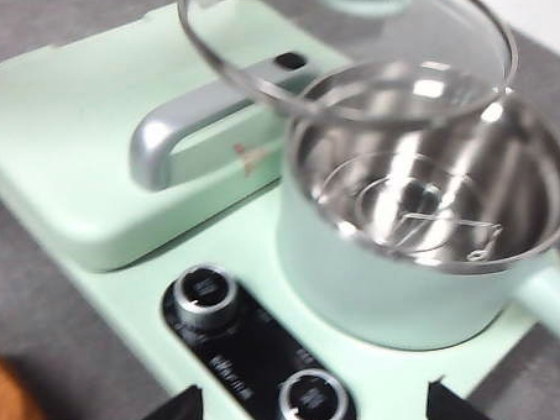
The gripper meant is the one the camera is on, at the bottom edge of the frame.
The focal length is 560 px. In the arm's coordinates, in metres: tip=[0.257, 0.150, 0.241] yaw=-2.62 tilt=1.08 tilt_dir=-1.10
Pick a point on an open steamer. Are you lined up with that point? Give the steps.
Open steamer: pixel (428, 221)
Going straight down, the gripper lands: below the image
Error right in the image ≈ 0.085 m
Error up in the image ≈ 0.196 m
Image right, in the arm's axes = (cos(yaw), sin(yaw)) = (cos(-2.62), sin(-2.62)) = (-0.867, -0.498)
Image up, in the arm's axes = (-sin(yaw), cos(yaw)) = (0.498, -0.867)
Move = error right * image right + error up * image up = 0.085 * (-0.867, -0.498) + 0.196 * (0.498, -0.867) = (0.024, -0.212) m
Goal = tip + move = (0.257, 0.150) + (0.024, -0.212) = (0.281, -0.062) m
Distance to move = sqrt(0.024^2 + (-0.212)^2) = 0.213 m
Lined up (within 0.02 m)? 0.213 >= 0.02, so no
